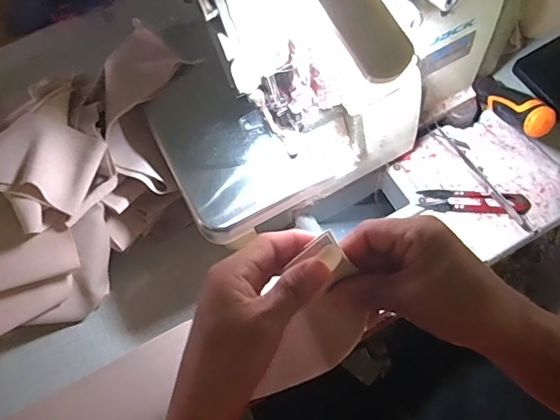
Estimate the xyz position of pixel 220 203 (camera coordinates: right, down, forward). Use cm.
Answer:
(-4.7, -0.4, 35.8)

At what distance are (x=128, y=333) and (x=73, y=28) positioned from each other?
40.2cm

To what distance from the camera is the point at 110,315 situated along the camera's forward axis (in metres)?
0.440

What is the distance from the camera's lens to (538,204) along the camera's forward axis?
0.438 metres

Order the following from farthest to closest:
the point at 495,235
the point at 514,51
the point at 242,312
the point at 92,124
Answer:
the point at 514,51
the point at 495,235
the point at 92,124
the point at 242,312

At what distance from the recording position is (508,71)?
19.89 inches

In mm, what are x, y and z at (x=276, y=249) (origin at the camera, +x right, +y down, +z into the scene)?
(-2, 24, 270)

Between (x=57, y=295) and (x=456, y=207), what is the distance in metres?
0.385

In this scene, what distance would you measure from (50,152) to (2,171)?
3.9 centimetres

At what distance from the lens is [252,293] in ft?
0.832

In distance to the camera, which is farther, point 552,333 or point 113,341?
point 113,341

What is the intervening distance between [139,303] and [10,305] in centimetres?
11.1

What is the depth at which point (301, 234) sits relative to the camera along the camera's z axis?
0.907 ft

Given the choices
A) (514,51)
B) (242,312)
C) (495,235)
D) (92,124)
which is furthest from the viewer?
(514,51)

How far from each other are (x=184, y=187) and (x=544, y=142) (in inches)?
14.64

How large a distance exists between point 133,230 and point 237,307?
0.219 m

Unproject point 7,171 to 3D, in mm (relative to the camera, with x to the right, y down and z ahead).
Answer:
(-213, -28, 367)

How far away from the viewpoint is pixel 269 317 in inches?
9.50

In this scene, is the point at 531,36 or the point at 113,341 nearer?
the point at 113,341

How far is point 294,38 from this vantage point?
0.319 metres

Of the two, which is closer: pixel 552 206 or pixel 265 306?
pixel 265 306

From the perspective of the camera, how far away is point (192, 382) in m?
0.237

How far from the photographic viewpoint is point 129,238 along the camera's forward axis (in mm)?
427
